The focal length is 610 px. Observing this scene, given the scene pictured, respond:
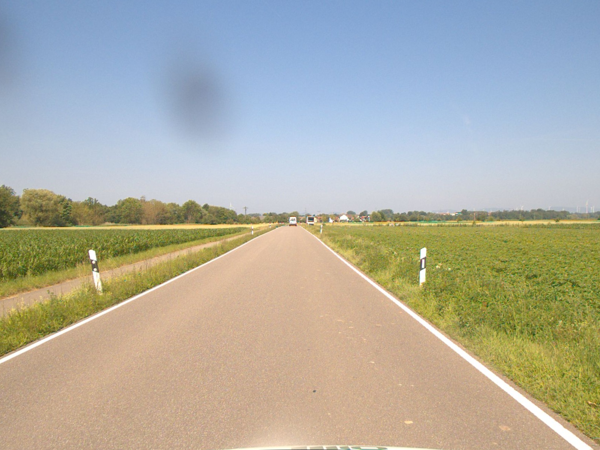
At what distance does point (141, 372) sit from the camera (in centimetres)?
631

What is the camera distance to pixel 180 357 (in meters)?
7.00

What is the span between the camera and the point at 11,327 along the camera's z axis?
28.2ft

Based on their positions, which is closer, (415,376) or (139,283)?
(415,376)

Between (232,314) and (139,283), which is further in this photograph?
(139,283)

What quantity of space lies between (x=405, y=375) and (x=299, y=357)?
1.34 metres

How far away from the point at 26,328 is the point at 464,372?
6.07 meters

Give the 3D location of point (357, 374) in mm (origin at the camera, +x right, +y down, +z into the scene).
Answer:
(578, 1442, 6133)

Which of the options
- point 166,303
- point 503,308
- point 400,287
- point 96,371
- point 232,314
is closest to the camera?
point 96,371

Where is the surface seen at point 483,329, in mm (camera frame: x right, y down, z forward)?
(2421, 1312, 7985)

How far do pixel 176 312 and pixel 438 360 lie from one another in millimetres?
5450

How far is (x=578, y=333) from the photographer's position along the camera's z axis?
645 centimetres

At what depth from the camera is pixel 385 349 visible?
7.30 metres

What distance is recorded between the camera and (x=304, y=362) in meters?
6.65

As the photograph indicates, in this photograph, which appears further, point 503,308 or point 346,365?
point 503,308

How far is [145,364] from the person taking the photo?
6771mm

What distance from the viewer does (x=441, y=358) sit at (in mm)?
6912

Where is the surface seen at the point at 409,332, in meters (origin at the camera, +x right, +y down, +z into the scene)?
(1.53, 1.44, 8.46)

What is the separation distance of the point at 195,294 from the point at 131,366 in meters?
6.86

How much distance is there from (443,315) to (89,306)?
20.9 ft

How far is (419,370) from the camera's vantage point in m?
6.31

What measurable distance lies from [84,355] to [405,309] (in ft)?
18.4

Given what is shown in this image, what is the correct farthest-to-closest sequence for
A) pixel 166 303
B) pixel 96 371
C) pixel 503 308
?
pixel 166 303
pixel 503 308
pixel 96 371
